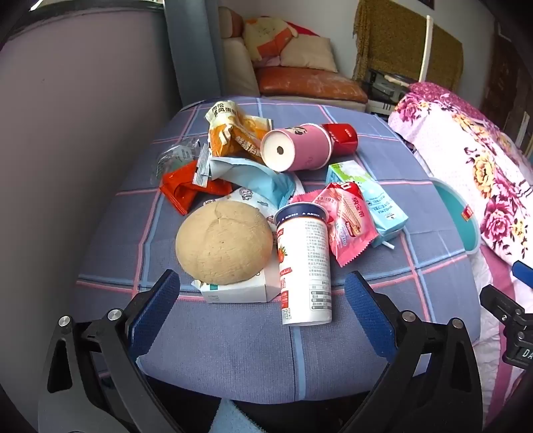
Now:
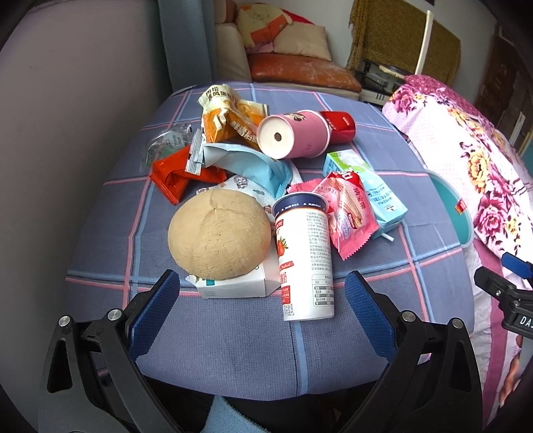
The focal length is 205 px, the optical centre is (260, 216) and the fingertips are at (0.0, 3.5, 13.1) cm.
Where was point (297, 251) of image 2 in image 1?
[295, 258]
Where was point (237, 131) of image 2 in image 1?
[241, 145]
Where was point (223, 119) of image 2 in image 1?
[228, 134]
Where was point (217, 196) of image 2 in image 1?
[221, 207]
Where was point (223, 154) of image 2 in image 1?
[228, 168]
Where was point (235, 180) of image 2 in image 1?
[240, 192]
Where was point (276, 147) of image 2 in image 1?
[279, 160]
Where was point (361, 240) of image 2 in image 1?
[359, 248]
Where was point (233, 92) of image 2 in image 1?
[238, 107]
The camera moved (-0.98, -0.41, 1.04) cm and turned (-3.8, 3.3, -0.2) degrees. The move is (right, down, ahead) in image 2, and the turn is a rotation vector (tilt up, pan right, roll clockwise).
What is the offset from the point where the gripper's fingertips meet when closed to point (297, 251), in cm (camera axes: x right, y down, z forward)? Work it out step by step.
Match in image 1: (295, 258)
Lens distortion: small
With the camera's turn undone = (295, 258) rotated by (3.8, -3.3, 0.2) degrees = (283, 244)
Shift in x = 283 - 297 = -14 px
Pixels from centre = 283 - 260 = 23 px
Depth = (focal length * move right - pixels from centre * move ahead) / shift = (205 * (-0.98) - 23 * 1.04) / (-14) = (-200.9 - 23.92) / (-14) = -224.82 / (-14) = 16.1 cm
Right of the camera = (x - centre x) * depth / focal length = (297 - 260) * 16.1 / 205 = 2.9 cm
Down from the camera = (y - centre y) * depth / focal length = (251 - 216) * 16.1 / 205 = 2.7 cm
Offset = (right, down, depth) - fingertips = (2.9, 2.7, 16.1) - (0.0, 3.5, 13.1) = (2.9, -0.8, 3.0) cm
Would the fingertips close on that exact spot? no
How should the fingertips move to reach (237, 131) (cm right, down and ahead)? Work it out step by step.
Match in image 1: (241, 145)
Lens distortion: small
With the camera's turn undone = (241, 145) rotated by (3.8, -3.3, 0.2) degrees = (229, 129)
Shift in x = 229 - 237 = -8 px, too small to triangulate
Estimated depth: about 23.0 cm
Right of the camera: about -2.8 cm
Down from the camera: about -10.3 cm
Offset = (right, down, depth) - fingertips = (-2.8, -10.3, 23.0) - (0.0, 3.5, 13.1) = (-2.8, -13.8, 9.9) cm
Would the fingertips close on that exact spot? no
